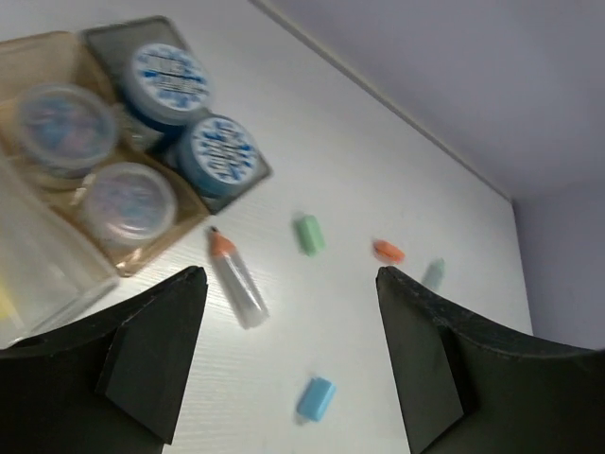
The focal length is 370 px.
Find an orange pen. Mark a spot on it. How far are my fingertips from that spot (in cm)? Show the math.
Where the fingertips would meet: at (290, 272), depth ≈ 14.9 cm
Orange pen: at (247, 300), depth ≈ 34.8 cm
Ahead = object depth - fingertip depth = 34.8 - 14.9 = 19.9 cm
Right of the fingertips ≈ -4.9 cm
Down from the fingertips ≈ 4.8 cm
Distance = √(ahead² + right² + down²) = √(19.9² + (-4.9)² + 4.8²) = 21.0 cm
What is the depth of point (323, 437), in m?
0.375
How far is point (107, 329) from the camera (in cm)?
8.3
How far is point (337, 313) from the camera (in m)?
0.433
